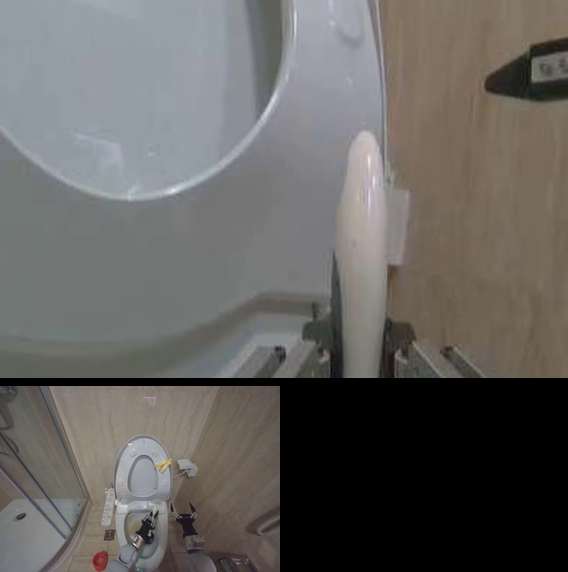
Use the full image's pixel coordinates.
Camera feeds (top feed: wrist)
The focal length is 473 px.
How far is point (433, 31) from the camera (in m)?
0.707
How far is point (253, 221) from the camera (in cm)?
28.3
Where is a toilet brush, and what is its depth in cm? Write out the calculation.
Location: (360, 255)
Endpoints: (335, 261), (386, 260)
Size in the image = sqrt((386 - 335)^2 + (261 - 260)^2) = 51 px
Physical size ≈ 1.8 cm
Distance from the camera = focal length * physical size / size in the image = 473 * 1.8 / 51 = 16.7 cm
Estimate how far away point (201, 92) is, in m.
0.325
